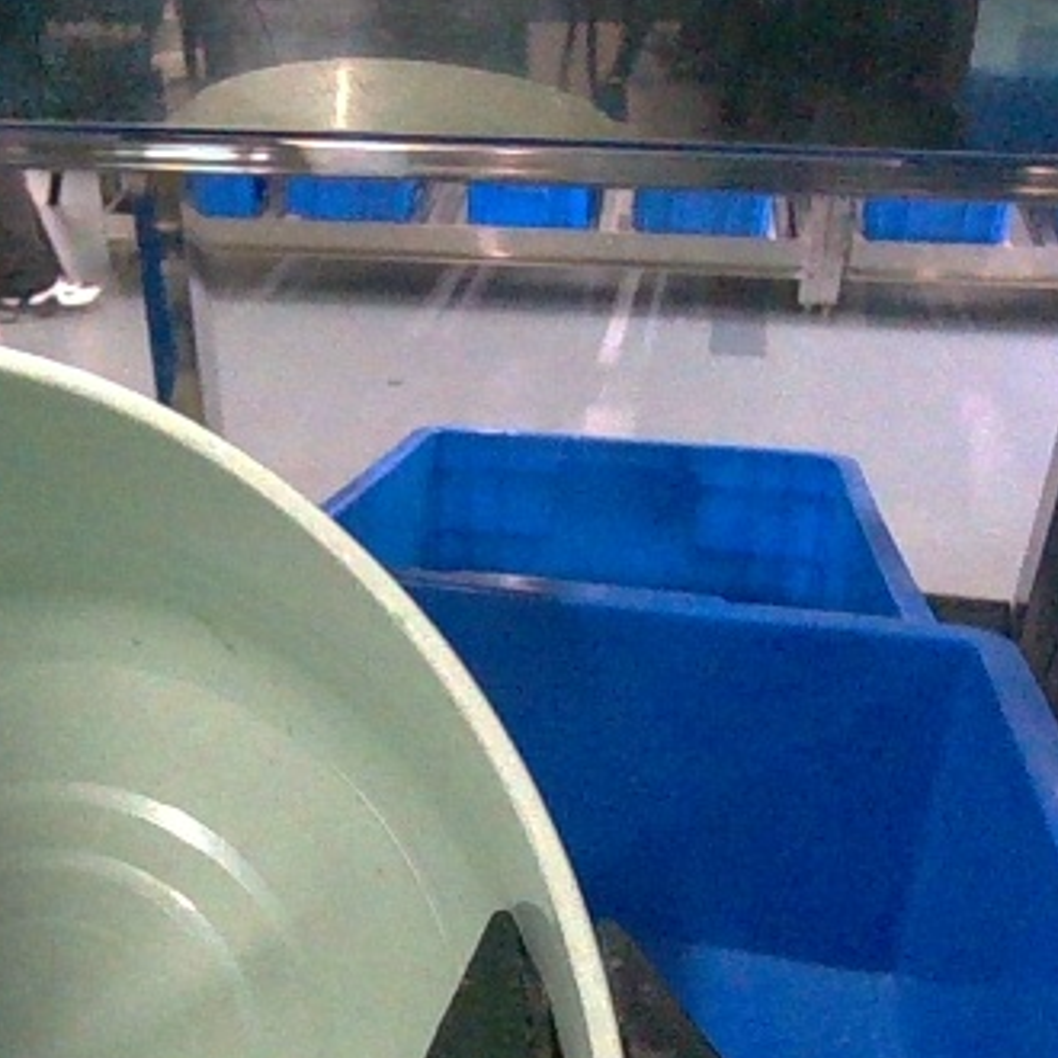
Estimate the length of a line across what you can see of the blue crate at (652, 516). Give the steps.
True size ~ 32.5 cm
Opposite edges: (349, 487), (888, 539)
Size in pixels = sqrt((888 - 349)**2 + (539 - 487)**2) = 542 px
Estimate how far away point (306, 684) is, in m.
0.106
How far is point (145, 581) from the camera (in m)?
0.109
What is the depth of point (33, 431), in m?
0.089
